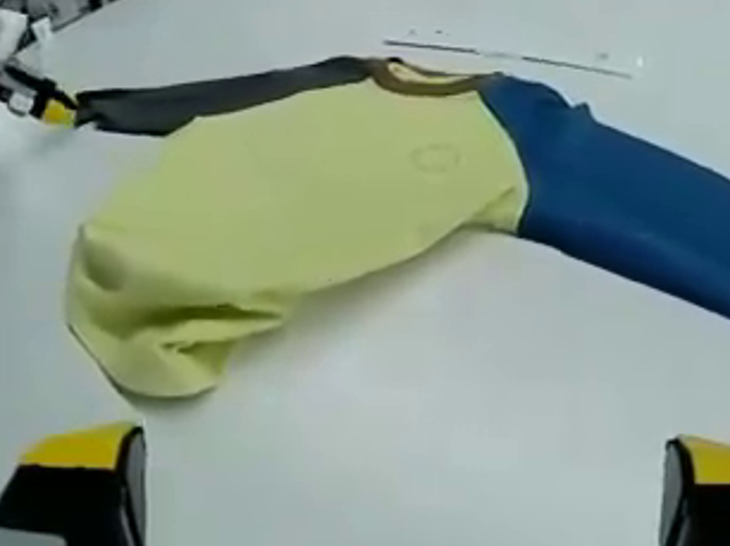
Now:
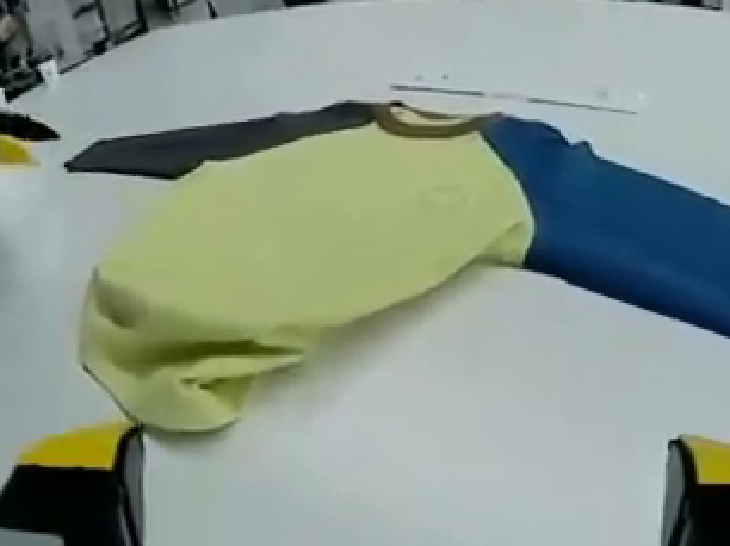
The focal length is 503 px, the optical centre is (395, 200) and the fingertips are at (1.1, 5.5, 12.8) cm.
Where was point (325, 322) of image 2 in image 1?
[305, 286]
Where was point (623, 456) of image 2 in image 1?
[612, 438]
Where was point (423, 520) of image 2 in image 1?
[405, 495]
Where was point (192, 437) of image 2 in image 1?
[171, 402]
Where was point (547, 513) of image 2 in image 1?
[533, 494]
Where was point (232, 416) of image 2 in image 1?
[212, 381]
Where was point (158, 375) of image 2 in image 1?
[140, 338]
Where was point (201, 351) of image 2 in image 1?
[182, 315]
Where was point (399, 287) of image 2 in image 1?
[385, 251]
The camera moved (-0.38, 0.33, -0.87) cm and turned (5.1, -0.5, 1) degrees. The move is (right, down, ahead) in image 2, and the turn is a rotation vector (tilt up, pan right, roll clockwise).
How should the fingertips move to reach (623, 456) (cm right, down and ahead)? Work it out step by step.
Match in image 1: (612, 438)
Lens distortion: too large to triangulate
Estimated depth ~ 17.9 cm
Right of the camera ~ 9.7 cm
Down from the camera ~ 11.0 cm
Offset = (right, down, depth) - fingertips = (9.7, 11.0, 17.9) - (1.1, 5.5, 12.8) = (8.6, 5.5, 5.1) cm
Is that point where the fingertips would close? no
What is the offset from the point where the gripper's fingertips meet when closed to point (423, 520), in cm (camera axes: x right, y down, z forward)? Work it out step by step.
Match in image 1: (405, 495)
Lens distortion: too large to triangulate
Estimated depth ~ 17.3 cm
Right of the camera ~ 1.1 cm
Down from the camera ~ 12.9 cm
Offset = (right, down, depth) - fingertips = (1.1, 12.9, 17.3) - (1.1, 5.5, 12.8) = (0.0, 7.4, 4.5) cm
Is that point where the fingertips would close? no
